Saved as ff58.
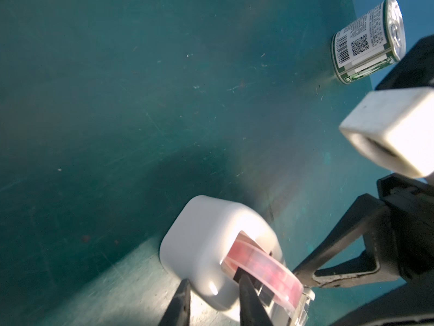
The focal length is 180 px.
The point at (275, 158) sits 0.18m from the camera.
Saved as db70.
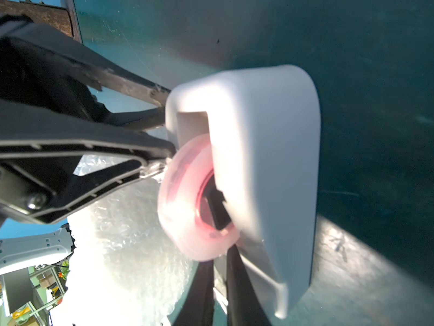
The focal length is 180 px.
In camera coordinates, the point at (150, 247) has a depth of 0.14m.
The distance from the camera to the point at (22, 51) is 0.08m.
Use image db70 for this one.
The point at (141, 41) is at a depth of 0.19m.
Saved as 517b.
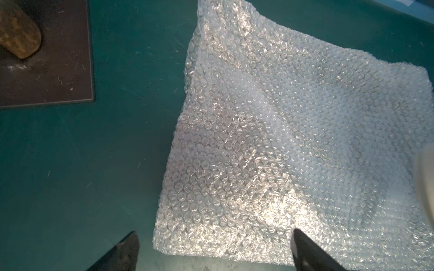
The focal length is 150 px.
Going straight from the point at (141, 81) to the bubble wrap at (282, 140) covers 0.19m.
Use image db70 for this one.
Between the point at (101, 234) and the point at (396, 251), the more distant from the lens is the point at (101, 234).
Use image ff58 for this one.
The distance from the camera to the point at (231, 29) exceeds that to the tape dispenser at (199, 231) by 0.06m.
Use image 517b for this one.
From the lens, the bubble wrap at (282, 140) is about 0.18m away.
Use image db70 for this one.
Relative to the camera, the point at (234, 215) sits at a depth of 0.07m.
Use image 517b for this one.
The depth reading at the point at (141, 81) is 0.19m.
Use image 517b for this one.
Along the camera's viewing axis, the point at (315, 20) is 0.26m out.
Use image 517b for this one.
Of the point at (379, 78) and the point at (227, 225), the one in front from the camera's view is the point at (227, 225).
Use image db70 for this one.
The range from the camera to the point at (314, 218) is 0.09m.
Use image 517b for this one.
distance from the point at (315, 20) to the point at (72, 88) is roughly 0.37m
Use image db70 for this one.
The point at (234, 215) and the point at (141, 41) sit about 0.20m from each other.
